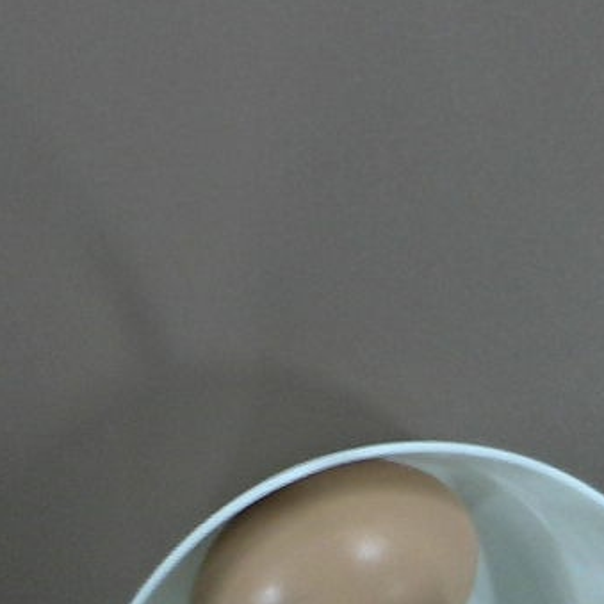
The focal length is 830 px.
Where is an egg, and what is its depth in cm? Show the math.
Location: (348, 565)
Opposite edges: (204, 561), (476, 561)
Size in the image = 476 − 204 = 272 px
True size ≈ 5.5 cm
Distance from the camera = focal length × true size / size in the image = 830 × 5.5 / 272 = 16.8 cm
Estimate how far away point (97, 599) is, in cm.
18.7
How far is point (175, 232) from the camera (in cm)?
19.1
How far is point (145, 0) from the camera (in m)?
0.193
